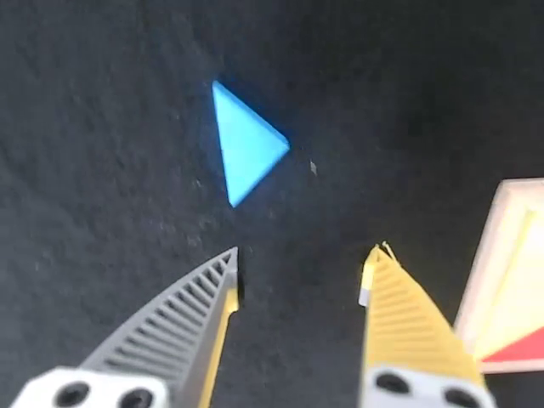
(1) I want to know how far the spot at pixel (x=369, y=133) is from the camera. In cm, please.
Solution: Around 14.3cm.
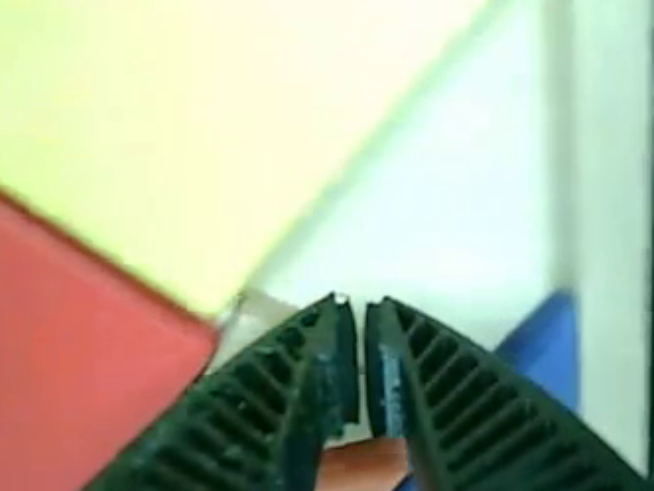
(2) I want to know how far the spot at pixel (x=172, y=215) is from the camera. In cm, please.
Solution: Around 13.1cm.
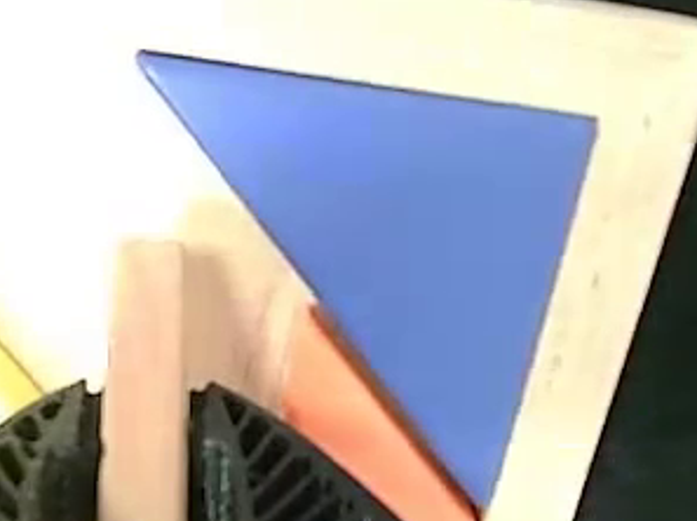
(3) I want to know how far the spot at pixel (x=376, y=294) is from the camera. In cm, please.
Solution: Around 13.1cm.
